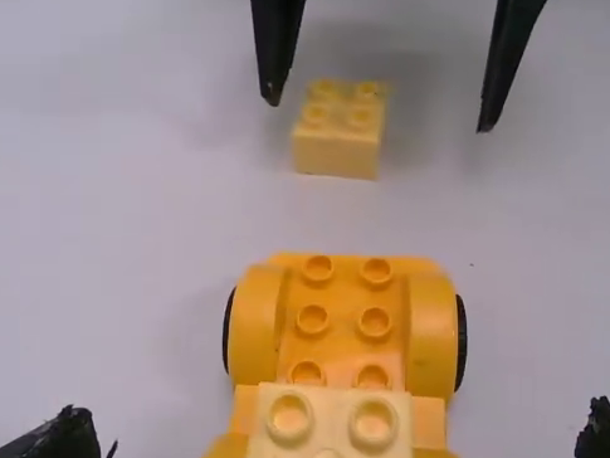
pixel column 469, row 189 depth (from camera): 186 millimetres.
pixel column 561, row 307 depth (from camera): 151 millimetres.
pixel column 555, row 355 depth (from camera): 140 millimetres.
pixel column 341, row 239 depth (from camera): 174 millimetres.
